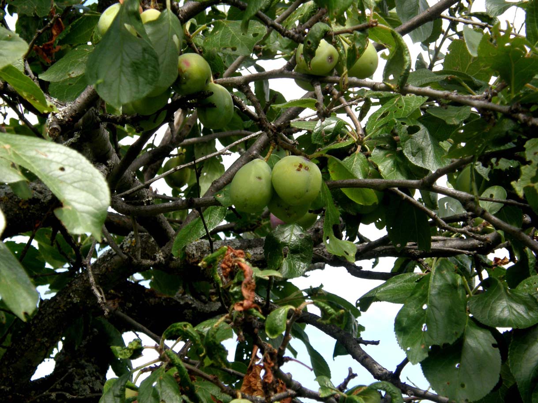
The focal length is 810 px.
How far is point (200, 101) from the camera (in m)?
0.588
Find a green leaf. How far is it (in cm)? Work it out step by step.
Position in the image: (432, 312)
Edge pixels: (409, 360), (453, 265)
Apparent span = √((453 - 409)² + (360 - 265)²) = 105 px
Actual span ≈ 8.1 cm
Depth = focal length · actual span / apparent span = 810 · 8.1 / 105 = 62.5 cm
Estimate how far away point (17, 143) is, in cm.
43.3
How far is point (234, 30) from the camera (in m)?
0.602
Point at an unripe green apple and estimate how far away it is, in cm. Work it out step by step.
Position in the image: (252, 186)
Edge pixels: (244, 210), (260, 159)
Apparent span = √((260 - 244)² + (210 - 159)²) = 53 px
Actual span ≈ 3.8 cm
Depth = focal length · actual span / apparent span = 810 · 3.8 / 53 = 58.1 cm
